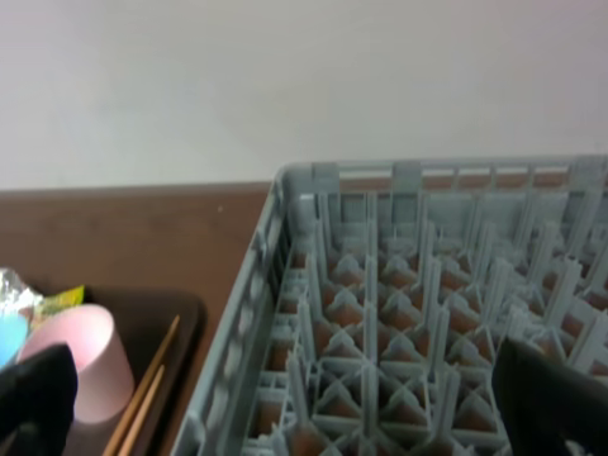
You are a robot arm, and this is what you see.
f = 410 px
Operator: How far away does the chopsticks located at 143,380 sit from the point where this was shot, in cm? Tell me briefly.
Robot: The distance from the camera to the chopsticks located at 143,380 is 37.9 cm.
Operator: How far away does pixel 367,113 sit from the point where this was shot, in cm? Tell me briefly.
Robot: The distance from the camera to pixel 367,113 is 57.8 cm.
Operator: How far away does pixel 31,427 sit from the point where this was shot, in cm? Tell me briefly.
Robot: The distance from the camera to pixel 31,427 is 7.8 cm.
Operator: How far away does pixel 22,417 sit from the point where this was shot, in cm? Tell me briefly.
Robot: The distance from the camera to pixel 22,417 is 7.4 cm.
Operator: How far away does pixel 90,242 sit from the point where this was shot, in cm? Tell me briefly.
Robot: The distance from the camera to pixel 90,242 is 58.5 cm.
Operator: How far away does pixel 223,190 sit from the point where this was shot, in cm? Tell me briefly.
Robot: The distance from the camera to pixel 223,190 is 66.0 cm.
